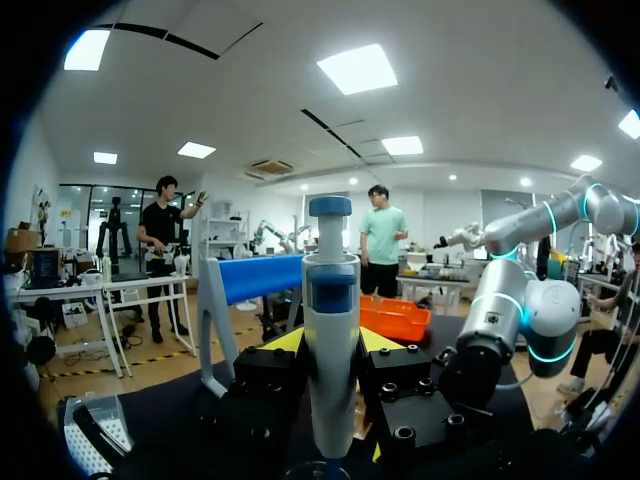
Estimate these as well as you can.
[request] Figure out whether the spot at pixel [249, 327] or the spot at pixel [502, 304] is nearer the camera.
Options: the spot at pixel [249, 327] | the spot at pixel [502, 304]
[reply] the spot at pixel [502, 304]
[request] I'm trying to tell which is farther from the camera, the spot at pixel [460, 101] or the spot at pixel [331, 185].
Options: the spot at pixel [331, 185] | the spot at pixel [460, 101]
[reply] the spot at pixel [331, 185]
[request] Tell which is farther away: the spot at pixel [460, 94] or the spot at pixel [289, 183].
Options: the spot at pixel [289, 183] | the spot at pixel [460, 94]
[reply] the spot at pixel [289, 183]
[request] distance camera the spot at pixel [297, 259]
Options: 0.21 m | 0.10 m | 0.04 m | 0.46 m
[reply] 0.46 m
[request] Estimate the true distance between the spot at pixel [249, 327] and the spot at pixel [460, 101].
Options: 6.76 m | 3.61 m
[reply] 3.61 m
